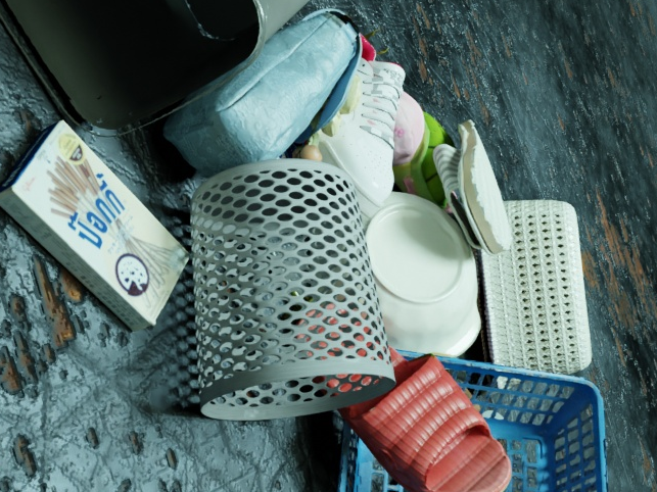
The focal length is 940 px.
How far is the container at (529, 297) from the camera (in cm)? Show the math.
Opposite edges: (527, 200), (544, 372)
True size parallel to the image plane ≈ 21.4 cm
Size in the image = √((544 - 527)² + (372 - 200)²) = 173 px
Distance from the camera = focal length · true size / size in the image = 940 · 21.4 / 173 = 116.3 cm
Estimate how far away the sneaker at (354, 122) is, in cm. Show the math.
Opposite edges: (362, 38), (367, 221)
True size parallel to the image plane ≈ 18.5 cm
Size in the image = √((367 - 362)² + (221 - 38)²) = 183 px
Distance from the camera = focal length · true size / size in the image = 940 · 18.5 / 183 = 95.0 cm
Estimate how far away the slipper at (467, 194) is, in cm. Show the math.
Opposite edges: (458, 126), (502, 251)
True size parallel to the image plane ≈ 14.7 cm
Size in the image = √((502 - 458)² + (251 - 126)²) = 133 px
Distance from the camera = focal length · true size / size in the image = 940 · 14.7 / 133 = 103.9 cm
